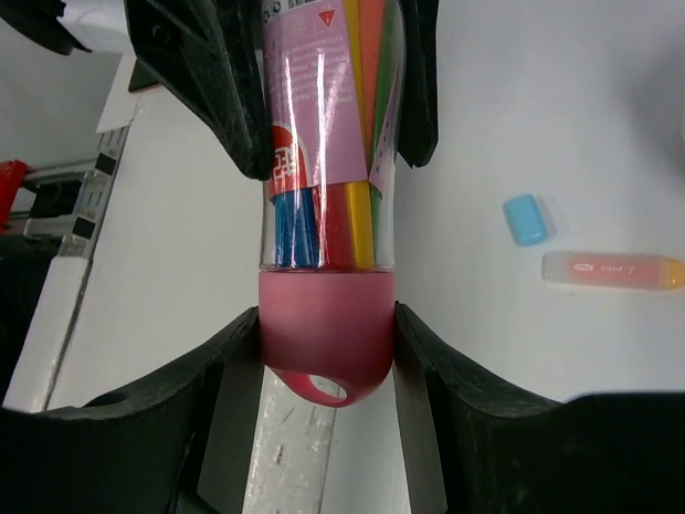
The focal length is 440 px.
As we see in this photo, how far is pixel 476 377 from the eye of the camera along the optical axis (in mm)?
84

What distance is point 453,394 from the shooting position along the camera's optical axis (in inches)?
2.90

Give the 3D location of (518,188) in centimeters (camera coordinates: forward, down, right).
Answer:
(37.3, -5.9, 15.1)

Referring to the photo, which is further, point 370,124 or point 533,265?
point 533,265

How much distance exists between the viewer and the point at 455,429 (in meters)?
0.060

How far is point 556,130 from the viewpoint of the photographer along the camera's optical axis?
0.371 metres

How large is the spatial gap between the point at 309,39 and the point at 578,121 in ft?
1.079

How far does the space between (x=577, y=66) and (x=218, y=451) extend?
42.6cm

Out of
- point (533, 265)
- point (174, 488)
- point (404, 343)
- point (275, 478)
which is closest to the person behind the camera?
point (174, 488)

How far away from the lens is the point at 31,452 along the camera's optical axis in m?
0.041

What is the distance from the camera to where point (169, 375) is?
0.087 meters

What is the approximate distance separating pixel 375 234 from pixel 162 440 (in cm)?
7.9

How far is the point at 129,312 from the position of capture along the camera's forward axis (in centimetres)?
60.5

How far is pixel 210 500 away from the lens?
82 mm

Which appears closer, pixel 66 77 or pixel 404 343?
pixel 404 343

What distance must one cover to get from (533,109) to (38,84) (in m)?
1.296

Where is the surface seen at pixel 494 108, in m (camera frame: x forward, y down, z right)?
(0.408, -0.139, 0.143)

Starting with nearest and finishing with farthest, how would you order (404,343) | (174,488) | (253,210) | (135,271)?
(174,488) → (404,343) → (253,210) → (135,271)

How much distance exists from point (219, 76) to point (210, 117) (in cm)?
1.7

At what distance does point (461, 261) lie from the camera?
379mm

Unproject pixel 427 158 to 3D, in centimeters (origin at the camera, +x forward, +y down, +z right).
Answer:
(15.2, -3.4, 2.9)

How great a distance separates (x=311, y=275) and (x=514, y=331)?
10.54 inches
